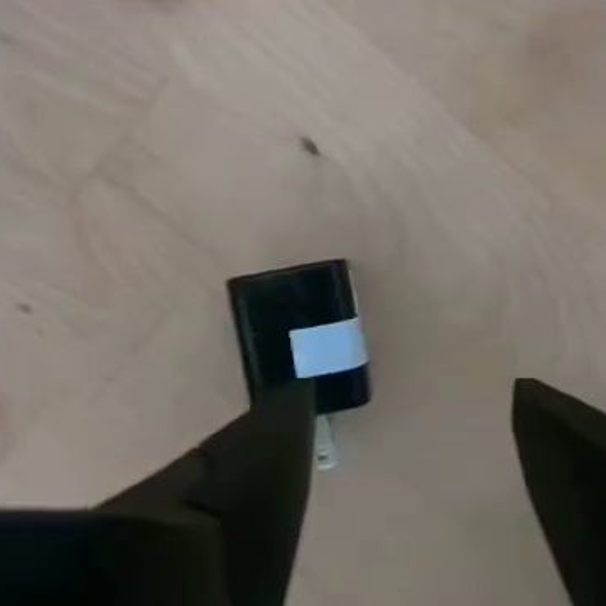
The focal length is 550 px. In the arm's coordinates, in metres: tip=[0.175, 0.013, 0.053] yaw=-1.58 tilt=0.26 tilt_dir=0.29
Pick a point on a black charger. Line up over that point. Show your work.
Black charger: pixel (303, 338)
Going straight down, the gripper lands at: (410, 344)
Error right in the picture ~ -0.027 m
Error up in the picture ~ 0.008 m
Picture right, in the arm's axes = (cos(yaw), sin(yaw)) = (cos(-1.58), sin(-1.58)) = (-0.009, -1.000)
Picture up, in the arm's axes = (-sin(yaw), cos(yaw)) = (1.000, -0.009)
Move = error right * picture right + error up * picture up = -0.027 * (-0.009, -1.000) + 0.008 * (1.000, -0.009) = (0.008, 0.027) m
Target = tip + move = (0.175, 0.013) + (0.008, 0.027) = (0.183, 0.040) m
Length of the move = sqrt(0.008**2 + 0.027**2) = 0.028 m
Lined up already (within 0.02 m)? 0.028 >= 0.02, so no
